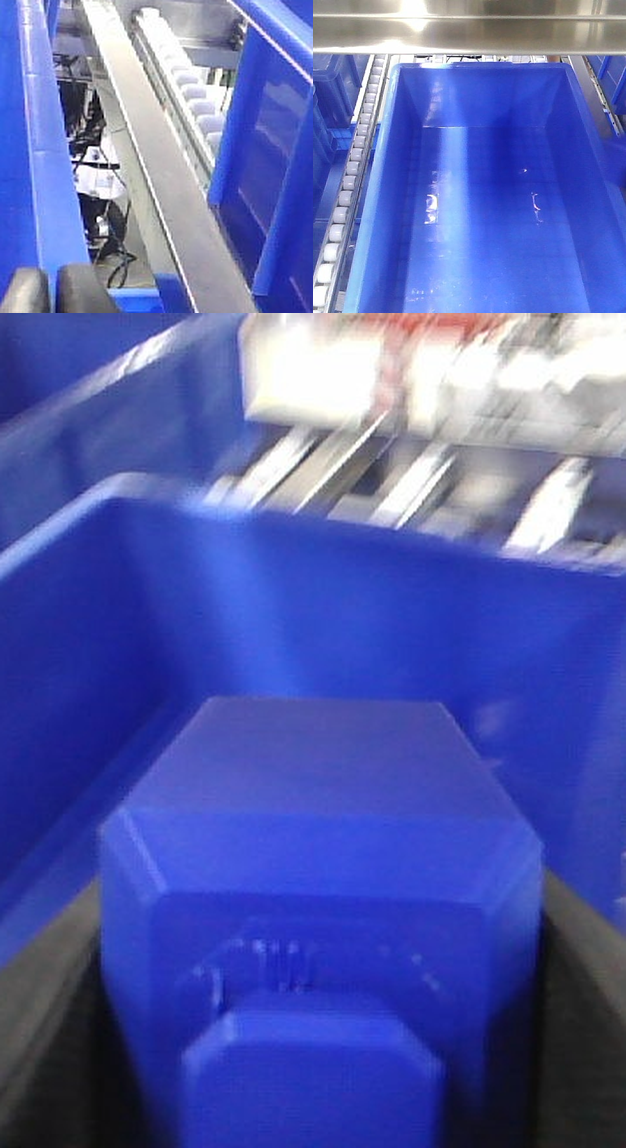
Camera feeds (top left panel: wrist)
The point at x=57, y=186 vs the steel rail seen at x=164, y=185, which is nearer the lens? point at x=57, y=186
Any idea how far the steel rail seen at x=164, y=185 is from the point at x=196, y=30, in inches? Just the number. 21.4
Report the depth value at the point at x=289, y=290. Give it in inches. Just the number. 17.1
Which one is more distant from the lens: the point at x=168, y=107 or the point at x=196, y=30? point at x=196, y=30
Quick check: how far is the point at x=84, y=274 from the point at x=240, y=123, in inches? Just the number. 15.8
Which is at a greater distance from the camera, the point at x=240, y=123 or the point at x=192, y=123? point at x=192, y=123
